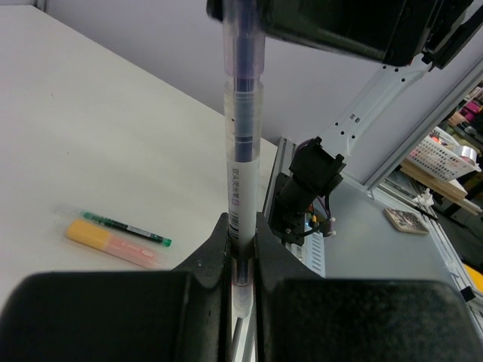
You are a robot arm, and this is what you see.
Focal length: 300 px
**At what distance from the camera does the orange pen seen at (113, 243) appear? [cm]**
35 cm

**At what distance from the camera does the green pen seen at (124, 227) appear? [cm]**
38 cm

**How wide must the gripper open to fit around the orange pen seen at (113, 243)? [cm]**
2 cm

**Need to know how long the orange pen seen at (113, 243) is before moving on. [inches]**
4 in

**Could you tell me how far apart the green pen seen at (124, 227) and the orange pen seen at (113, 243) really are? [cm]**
3 cm

